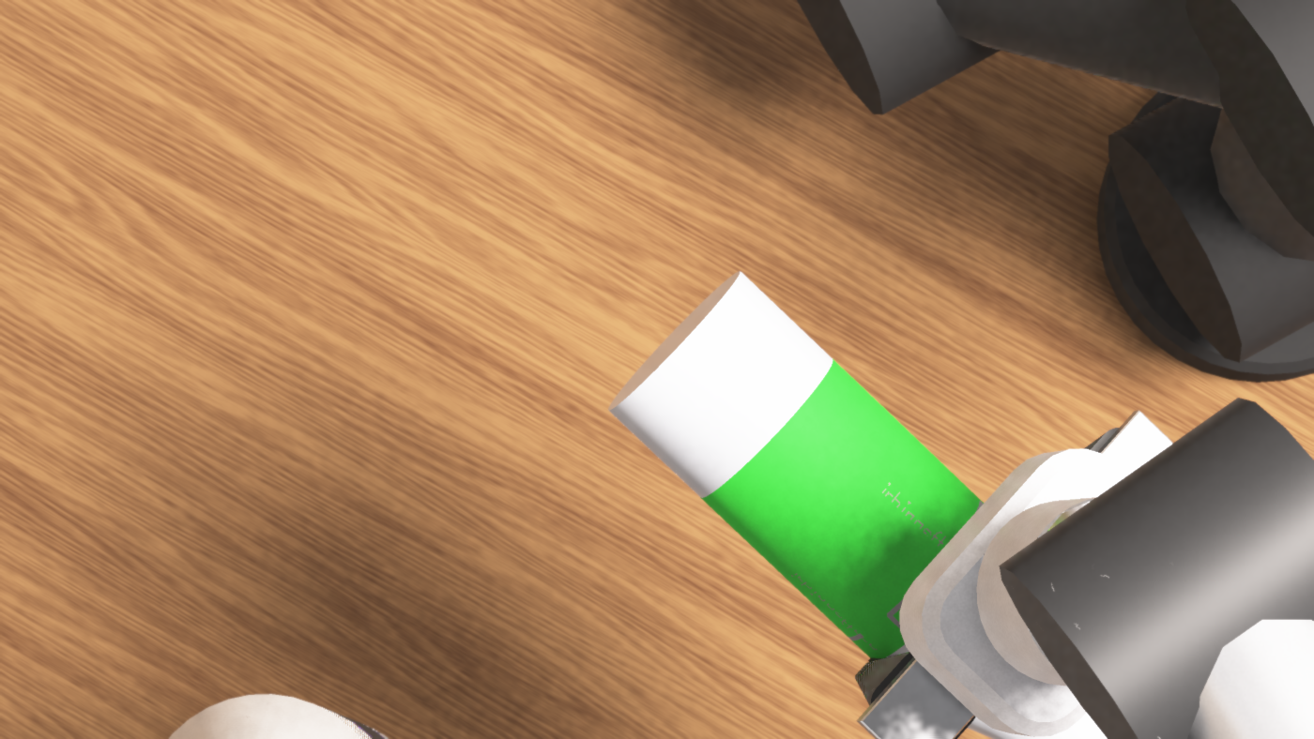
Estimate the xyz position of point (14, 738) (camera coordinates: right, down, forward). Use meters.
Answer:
(-0.264, 0.152, 1.559)

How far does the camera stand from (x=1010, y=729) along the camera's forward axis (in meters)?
1.05

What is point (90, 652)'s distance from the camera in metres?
1.56

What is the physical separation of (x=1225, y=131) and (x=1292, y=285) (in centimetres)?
7.8

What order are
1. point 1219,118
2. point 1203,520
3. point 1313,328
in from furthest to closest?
point 1313,328 → point 1219,118 → point 1203,520

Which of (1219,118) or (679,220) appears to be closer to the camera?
(1219,118)

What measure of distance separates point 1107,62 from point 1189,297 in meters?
0.20

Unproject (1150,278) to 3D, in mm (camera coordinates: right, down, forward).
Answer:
(201, -37, 1545)

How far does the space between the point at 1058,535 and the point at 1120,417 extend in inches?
26.06

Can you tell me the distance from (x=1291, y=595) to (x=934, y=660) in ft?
0.57

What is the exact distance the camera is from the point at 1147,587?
895mm

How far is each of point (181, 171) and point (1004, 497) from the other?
2.024 ft

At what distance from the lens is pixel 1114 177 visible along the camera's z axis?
1552 mm

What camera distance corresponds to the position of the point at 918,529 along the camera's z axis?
1164mm

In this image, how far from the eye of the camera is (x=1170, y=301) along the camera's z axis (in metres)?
1.54

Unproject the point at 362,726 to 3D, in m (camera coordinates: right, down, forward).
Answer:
(-0.113, 0.137, 1.449)

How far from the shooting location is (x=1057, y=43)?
4.379 ft

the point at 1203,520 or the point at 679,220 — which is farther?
the point at 679,220

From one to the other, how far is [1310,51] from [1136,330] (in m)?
0.40

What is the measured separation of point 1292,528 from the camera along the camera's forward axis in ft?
2.94

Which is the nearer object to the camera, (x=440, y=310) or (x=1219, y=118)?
(x=1219, y=118)

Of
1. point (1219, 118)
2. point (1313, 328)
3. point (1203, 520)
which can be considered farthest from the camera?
point (1313, 328)

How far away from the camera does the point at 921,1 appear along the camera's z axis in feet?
4.53
